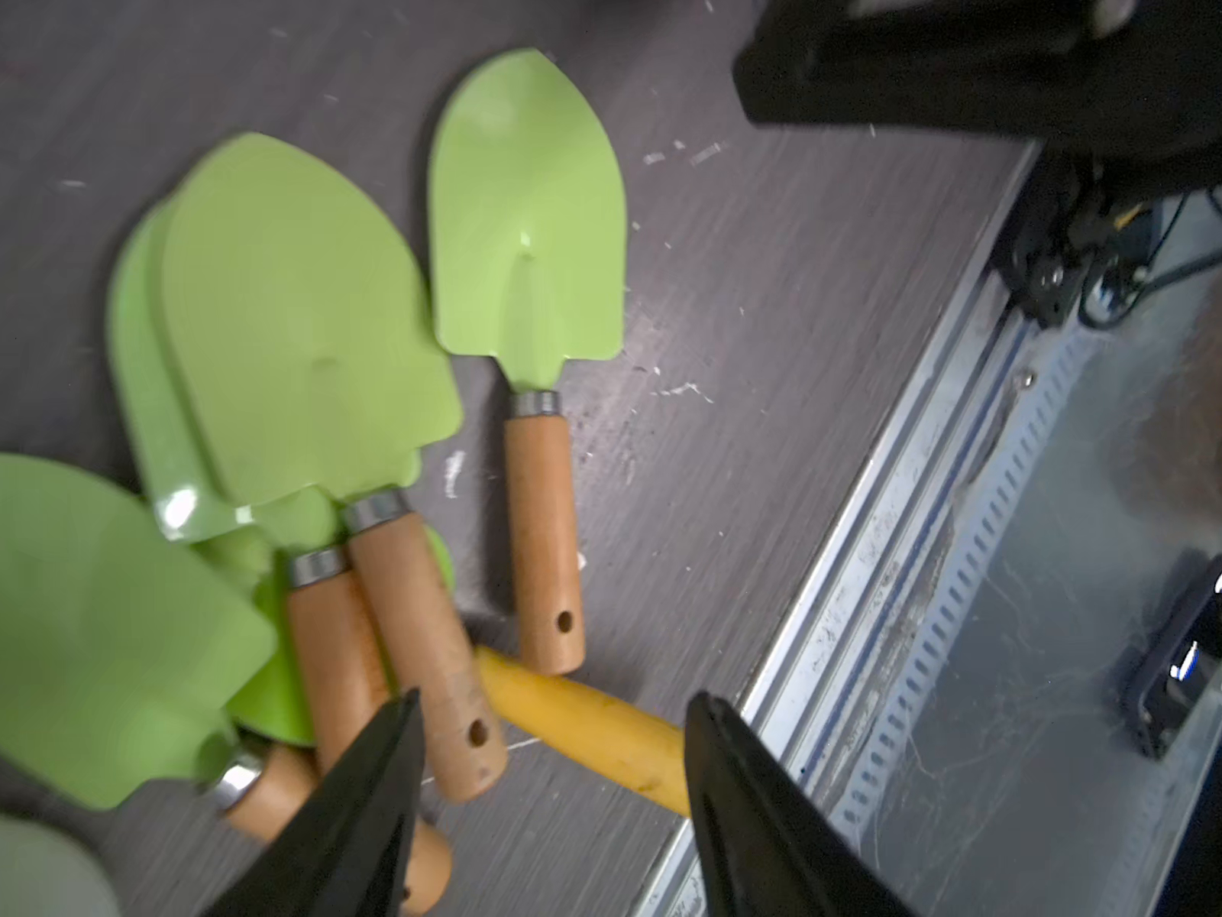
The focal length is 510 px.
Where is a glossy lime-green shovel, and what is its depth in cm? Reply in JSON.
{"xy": [528, 237], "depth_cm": 17.6}
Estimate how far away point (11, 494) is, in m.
0.129
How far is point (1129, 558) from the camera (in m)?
0.380
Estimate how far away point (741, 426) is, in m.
0.229
